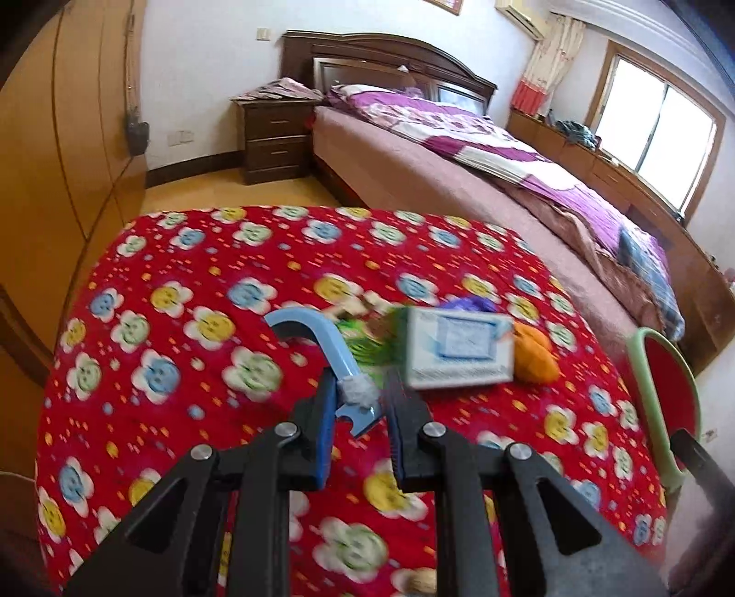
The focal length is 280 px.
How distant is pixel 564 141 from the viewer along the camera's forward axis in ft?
6.589

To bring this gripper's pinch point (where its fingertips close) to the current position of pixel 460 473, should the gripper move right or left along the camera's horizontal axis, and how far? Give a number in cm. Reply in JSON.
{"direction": "right", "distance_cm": 2.3}

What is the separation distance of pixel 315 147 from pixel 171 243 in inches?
56.42

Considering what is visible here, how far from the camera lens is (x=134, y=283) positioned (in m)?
0.198

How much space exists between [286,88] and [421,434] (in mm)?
1776

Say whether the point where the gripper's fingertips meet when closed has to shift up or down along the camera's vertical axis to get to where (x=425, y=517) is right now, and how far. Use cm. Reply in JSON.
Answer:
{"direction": "down", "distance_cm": 8.8}

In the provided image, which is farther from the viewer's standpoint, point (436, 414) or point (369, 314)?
point (369, 314)

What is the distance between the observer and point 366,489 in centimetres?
13.4

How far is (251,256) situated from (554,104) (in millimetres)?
3728

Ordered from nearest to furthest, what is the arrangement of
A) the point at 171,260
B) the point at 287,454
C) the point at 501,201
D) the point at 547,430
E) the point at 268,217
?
1. the point at 287,454
2. the point at 547,430
3. the point at 171,260
4. the point at 268,217
5. the point at 501,201

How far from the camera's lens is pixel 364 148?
1.062 metres

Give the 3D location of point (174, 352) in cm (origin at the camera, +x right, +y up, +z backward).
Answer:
(-13.6, -3.5, -16.8)

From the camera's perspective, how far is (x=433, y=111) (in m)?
1.508

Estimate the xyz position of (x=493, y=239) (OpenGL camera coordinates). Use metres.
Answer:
(0.177, 0.088, -0.350)

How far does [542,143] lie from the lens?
2237mm

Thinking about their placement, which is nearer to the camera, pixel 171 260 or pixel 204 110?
pixel 171 260

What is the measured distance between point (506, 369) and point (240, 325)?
19.8 cm

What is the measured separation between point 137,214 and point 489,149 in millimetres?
1875

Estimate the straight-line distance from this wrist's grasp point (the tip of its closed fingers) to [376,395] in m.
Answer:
0.029

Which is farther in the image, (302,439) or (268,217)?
(268,217)

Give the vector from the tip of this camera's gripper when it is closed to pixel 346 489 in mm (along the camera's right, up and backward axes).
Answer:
(-10, -69, -3)

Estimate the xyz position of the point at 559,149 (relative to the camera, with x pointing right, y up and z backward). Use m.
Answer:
(2.045, 1.617, -2.090)

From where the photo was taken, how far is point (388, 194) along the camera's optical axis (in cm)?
101.7

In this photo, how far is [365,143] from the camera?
41.46 inches

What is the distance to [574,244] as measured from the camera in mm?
624

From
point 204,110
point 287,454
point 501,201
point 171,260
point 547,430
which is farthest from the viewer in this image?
point 204,110

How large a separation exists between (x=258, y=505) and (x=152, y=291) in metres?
0.229
